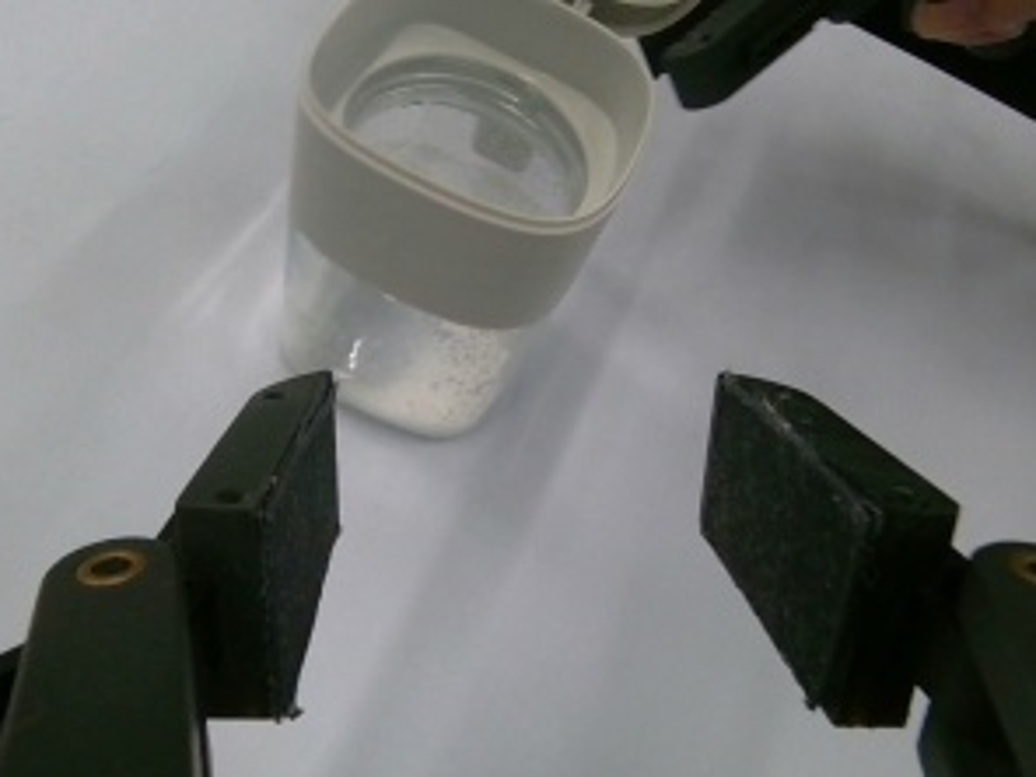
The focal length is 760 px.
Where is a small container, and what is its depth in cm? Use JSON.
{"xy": [477, 99], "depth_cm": 20.3}
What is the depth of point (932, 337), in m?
0.312
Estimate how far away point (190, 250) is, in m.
0.252
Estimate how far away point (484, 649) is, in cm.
21.5
